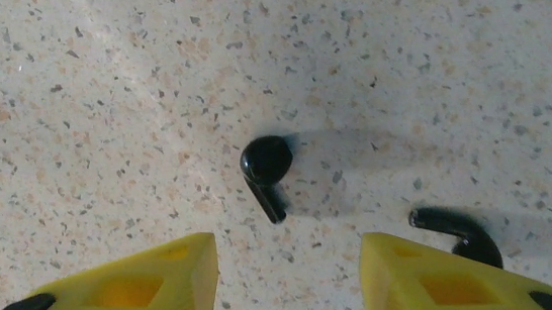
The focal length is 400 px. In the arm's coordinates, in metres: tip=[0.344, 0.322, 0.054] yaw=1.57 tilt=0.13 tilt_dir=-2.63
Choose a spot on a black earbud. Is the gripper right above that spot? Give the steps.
Black earbud: at (265, 161)
Where the gripper would land: (293, 169)
Offset right in the image: about -0.009 m
Offset up in the image: about 0.005 m
Image right, in the arm's axes = (cos(yaw), sin(yaw)) = (cos(1.57), sin(1.57)) = (0.001, 1.000)
Image up, in the arm's axes = (-sin(yaw), cos(yaw)) = (-1.000, 0.001)
Move = offset right * image right + offset up * image up = -0.009 * (0.001, 1.000) + 0.005 * (-1.000, 0.001) = (-0.005, -0.009) m
Goal = tip + move = (0.344, 0.322) + (-0.005, -0.009) = (0.339, 0.313) m
Length of the move = sqrt((-0.005)^2 + (-0.009)^2) = 0.010 m
Lined up (within 0.02 m)? 0.010 < 0.02, so yes
